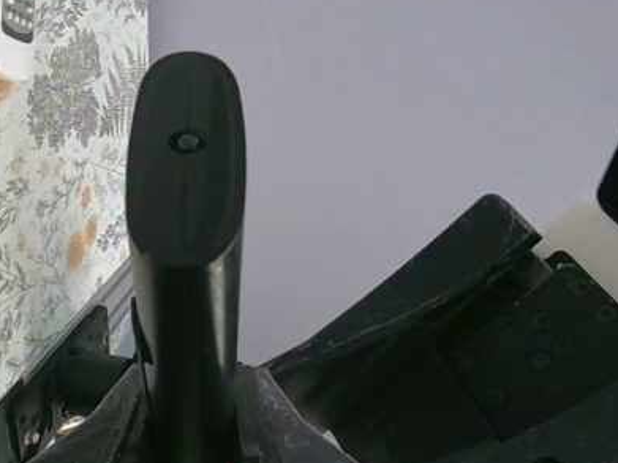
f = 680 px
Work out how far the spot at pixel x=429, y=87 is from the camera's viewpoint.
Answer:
79.9 cm
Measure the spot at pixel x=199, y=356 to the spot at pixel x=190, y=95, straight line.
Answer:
3.3 cm
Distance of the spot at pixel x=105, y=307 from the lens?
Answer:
70.4 cm
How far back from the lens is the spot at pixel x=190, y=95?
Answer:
8.7 cm
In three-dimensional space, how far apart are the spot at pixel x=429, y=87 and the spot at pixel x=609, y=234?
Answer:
59.5 cm
